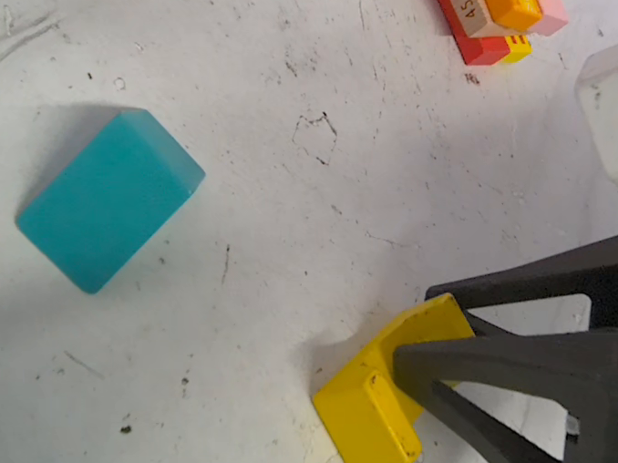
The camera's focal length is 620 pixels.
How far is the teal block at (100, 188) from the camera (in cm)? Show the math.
Physical size ≈ 2.9 cm
Opposite edges: (72, 160), (150, 237)
Size in the image = √((150 − 72)² + (237 − 160)²) = 110 px
Distance from the camera = focal length × physical size / size in the image = 620 × 2.9 / 110 = 16.3 cm
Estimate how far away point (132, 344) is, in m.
0.18
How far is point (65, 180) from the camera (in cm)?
16.9
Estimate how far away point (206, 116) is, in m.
0.23
